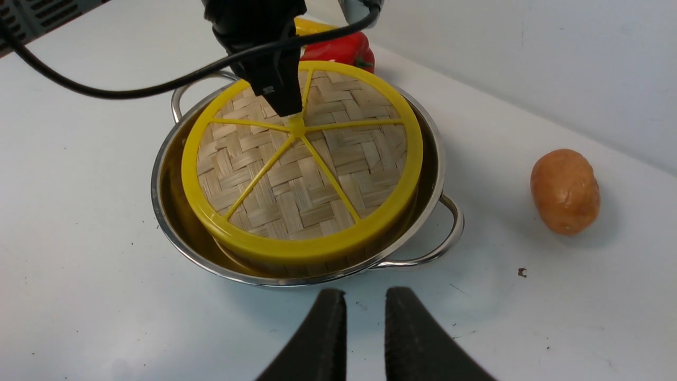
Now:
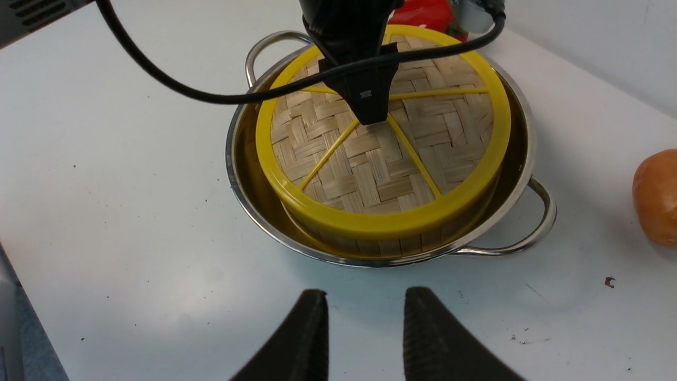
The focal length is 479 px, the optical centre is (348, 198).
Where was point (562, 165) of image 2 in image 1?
[469, 175]
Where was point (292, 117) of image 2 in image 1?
[217, 149]
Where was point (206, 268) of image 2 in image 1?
[137, 311]
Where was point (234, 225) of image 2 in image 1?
[163, 265]
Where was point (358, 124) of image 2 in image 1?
[281, 154]
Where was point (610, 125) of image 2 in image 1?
[506, 136]
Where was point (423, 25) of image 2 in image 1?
[332, 60]
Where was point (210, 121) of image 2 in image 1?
[131, 165]
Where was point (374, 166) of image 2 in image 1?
[296, 194]
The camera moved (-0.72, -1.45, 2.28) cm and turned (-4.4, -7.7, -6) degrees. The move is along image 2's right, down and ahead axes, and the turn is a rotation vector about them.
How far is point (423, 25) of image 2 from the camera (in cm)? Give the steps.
Same point in image 1: (332, 60)
Lens distortion: small
With the camera's turn undone = (332, 60) rotated by (4.4, 7.7, 6) degrees = (414, 21)
Parallax in x = 414 - 423 = -9 px, too small to triangulate
Depth by eye: about 54.2 cm
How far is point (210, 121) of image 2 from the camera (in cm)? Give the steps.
Same point in image 1: (131, 165)
Lens distortion: small
With the camera's turn undone = (131, 165) rotated by (4.4, 7.7, 6) degrees = (209, 112)
Parallax in y = 112 - 121 = -9 px, too small to triangulate
Depth by eye: about 58.0 cm
